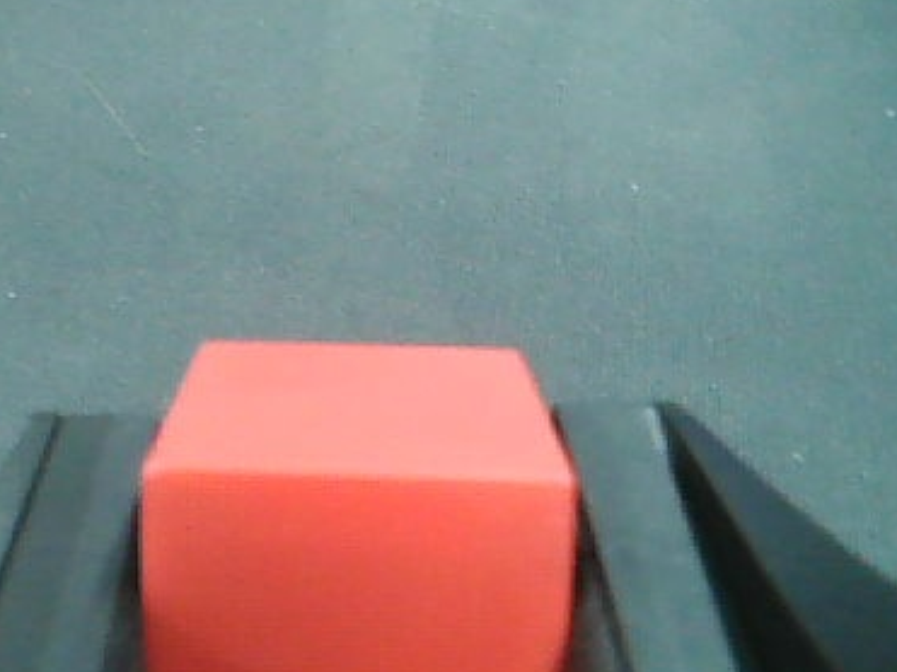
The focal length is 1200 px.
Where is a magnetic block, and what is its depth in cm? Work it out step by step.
Position in the image: (359, 506)
Edges: (143, 563), (574, 563)
Span in the image = 574 − 143 = 431 px
Actual span ≈ 3.3 cm
Distance from the camera = focal length × actual span / span in the image = 1200 × 3.3 / 431 = 9.2 cm
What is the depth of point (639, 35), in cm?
56.9
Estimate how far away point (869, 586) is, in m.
0.082
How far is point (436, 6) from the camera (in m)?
0.582
